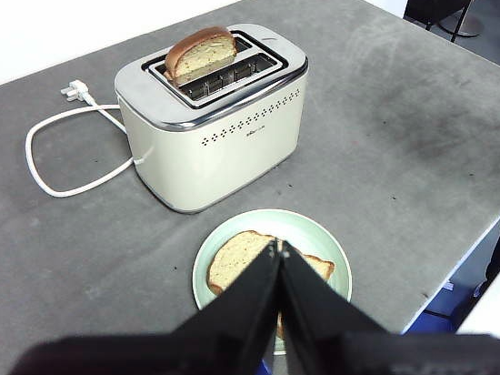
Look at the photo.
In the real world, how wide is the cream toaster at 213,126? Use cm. 27.1 cm
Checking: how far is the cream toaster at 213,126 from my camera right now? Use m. 0.487 m
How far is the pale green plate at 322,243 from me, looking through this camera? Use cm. 57.4 cm
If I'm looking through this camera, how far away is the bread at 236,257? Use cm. 53.2 cm
